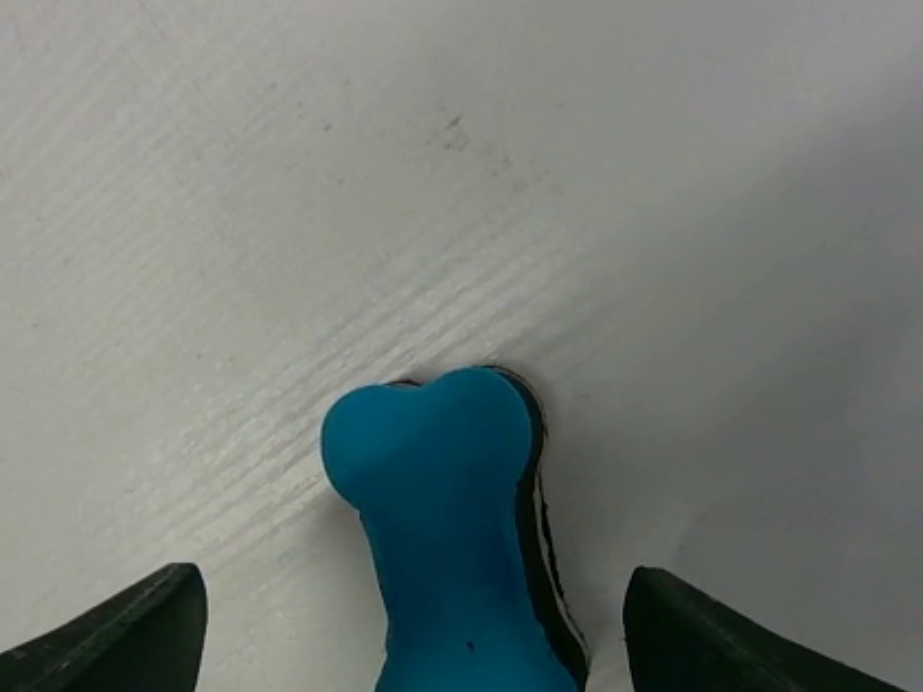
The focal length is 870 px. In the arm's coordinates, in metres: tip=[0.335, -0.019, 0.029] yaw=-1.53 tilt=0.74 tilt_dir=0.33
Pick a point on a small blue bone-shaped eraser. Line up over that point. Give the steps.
Small blue bone-shaped eraser: at (452, 598)
Going straight down, the gripper lands at: (398, 571)
Gap right in the picture ~ 0.010 m
Gap up in the picture ~ -0.004 m
Picture right, in the arm's axes = (cos(yaw), sin(yaw)) = (cos(-1.53), sin(-1.53)) = (0.041, -0.999)
Picture up, in the arm's axes = (-sin(yaw), cos(yaw)) = (0.999, 0.041)
Move = gap right * picture right + gap up * picture up = 0.010 * (0.041, -0.999) + (-0.004) * (0.999, 0.041) = (-0.004, -0.010) m
New position = tip + move = (0.335, -0.019) + (-0.004, -0.010) = (0.331, -0.029) m
Length of the move = sqrt((-0.004)**2 + (-0.010)**2) = 0.011 m
Already lined up (within 0.02 m)? 0.011 < 0.02, so yes
